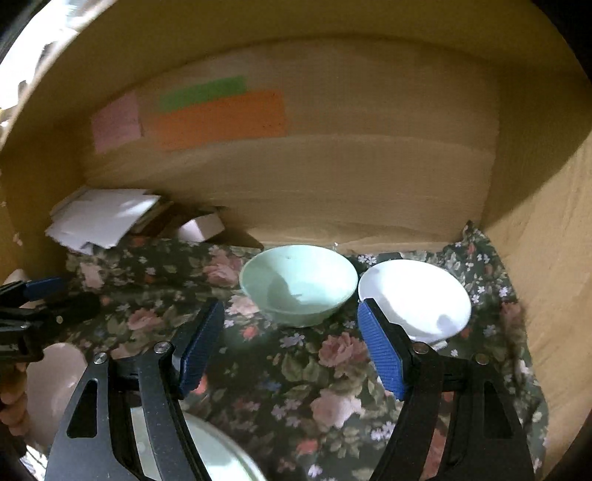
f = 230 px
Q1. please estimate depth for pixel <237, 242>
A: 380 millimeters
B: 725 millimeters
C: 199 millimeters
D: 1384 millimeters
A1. A

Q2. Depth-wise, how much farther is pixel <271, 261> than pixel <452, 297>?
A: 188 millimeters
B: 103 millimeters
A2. B

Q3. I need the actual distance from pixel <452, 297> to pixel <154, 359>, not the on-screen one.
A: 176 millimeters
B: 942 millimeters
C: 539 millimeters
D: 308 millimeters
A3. D

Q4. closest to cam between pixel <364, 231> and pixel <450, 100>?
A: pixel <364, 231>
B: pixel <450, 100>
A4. B

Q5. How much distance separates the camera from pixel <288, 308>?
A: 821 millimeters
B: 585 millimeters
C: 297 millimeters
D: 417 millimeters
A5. C

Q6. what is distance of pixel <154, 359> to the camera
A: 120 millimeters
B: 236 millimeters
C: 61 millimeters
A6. C

